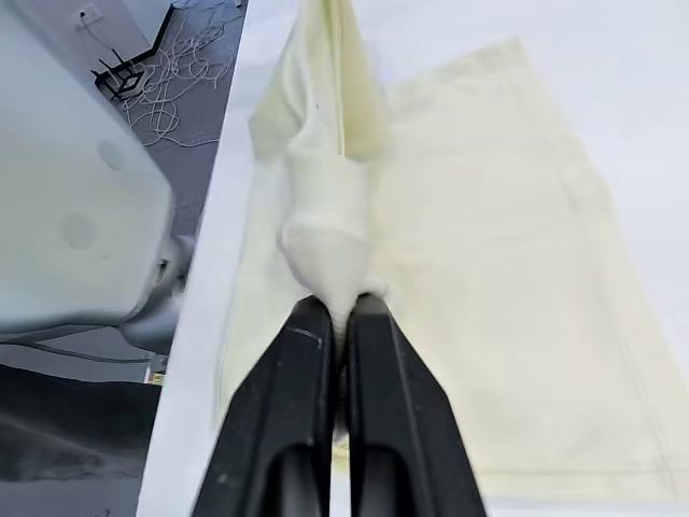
> From the camera, how far is point (x=636, y=349) in centimetres?
about 15.6 centimetres
> Which is further off, point (x=250, y=376) or point (x=685, y=171)?
point (x=685, y=171)
> What's the distance between point (x=496, y=345) and point (x=636, y=349) in centimetres?
about 6.1 centimetres
> When you look at this picture and think about how far things are from the camera, which would you say is nearer, point (x=496, y=345) or point (x=241, y=223)?
point (x=496, y=345)
> How far does the camera sit from point (x=514, y=240) in centimetres?
about 19.8 centimetres
> Estimate the true distance between point (x=685, y=171) and point (x=514, y=240). Answer in centimetres.
about 10.1 centimetres
> dist point (x=250, y=376) to point (x=467, y=113) in centimetres?
about 26.6 centimetres
